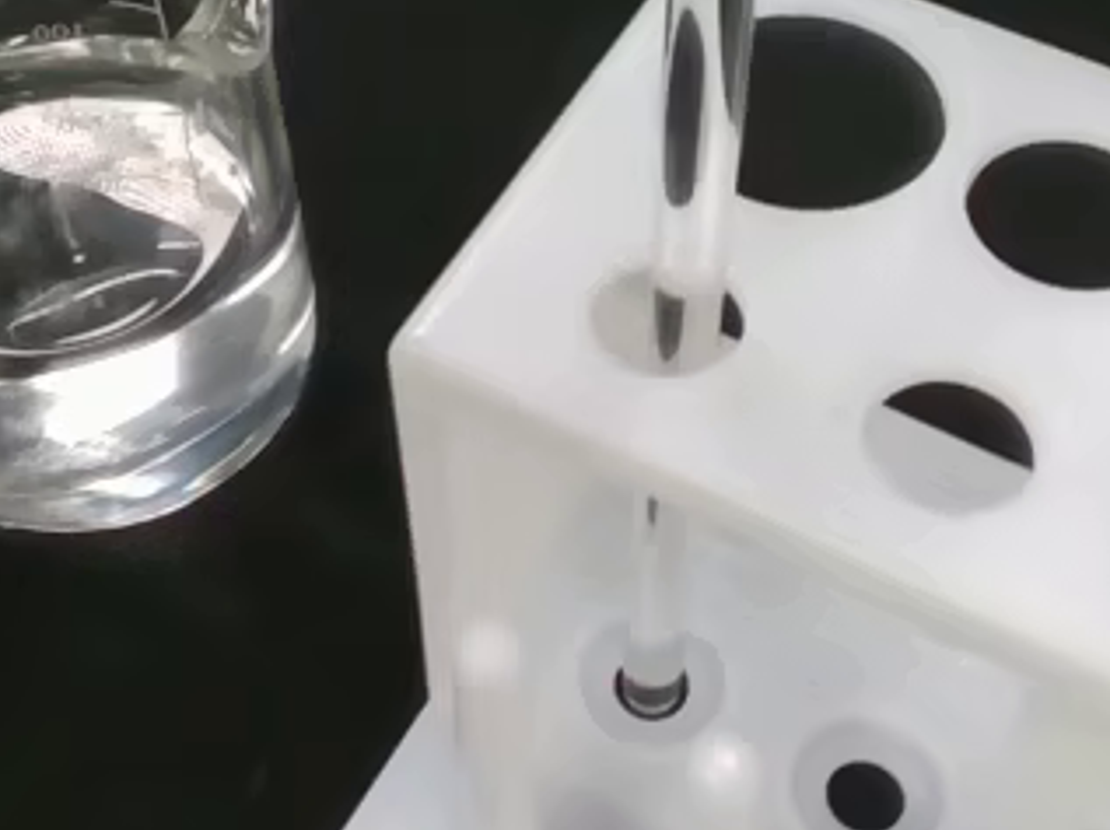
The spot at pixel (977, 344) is 3 inches above the tabletop.
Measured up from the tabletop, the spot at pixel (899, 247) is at 3 inches.
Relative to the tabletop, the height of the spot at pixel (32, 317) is 2 inches.
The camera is 10 inches above the tabletop.
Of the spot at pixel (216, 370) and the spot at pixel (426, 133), the spot at pixel (216, 370) is higher.
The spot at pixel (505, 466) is 3 inches above the tabletop.
